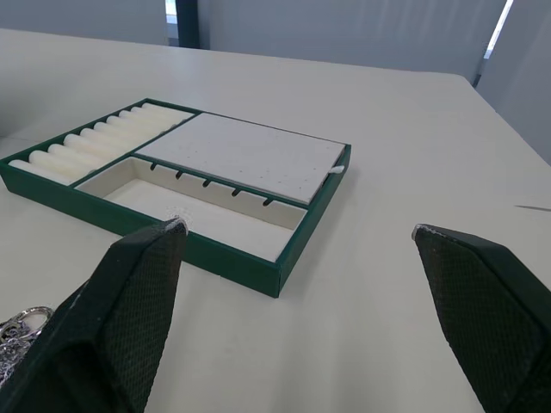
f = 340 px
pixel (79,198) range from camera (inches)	8.4
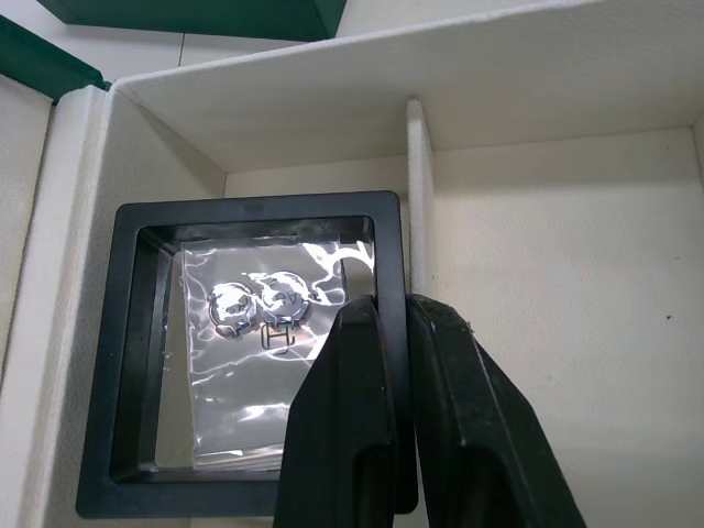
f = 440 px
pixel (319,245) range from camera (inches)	4.2
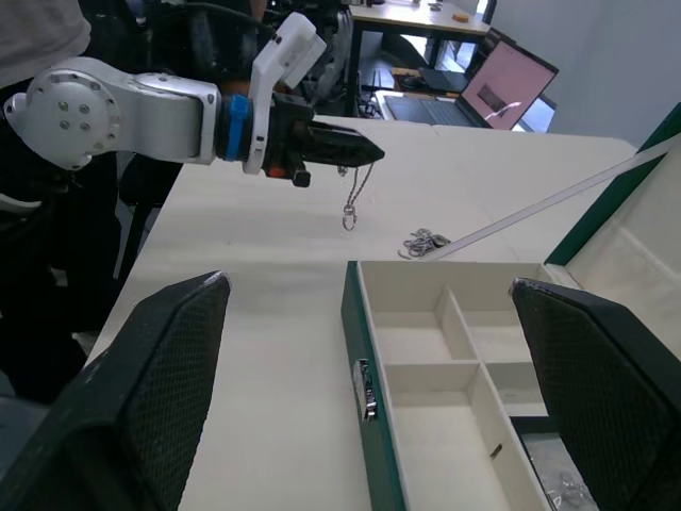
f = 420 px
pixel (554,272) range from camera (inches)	13.3
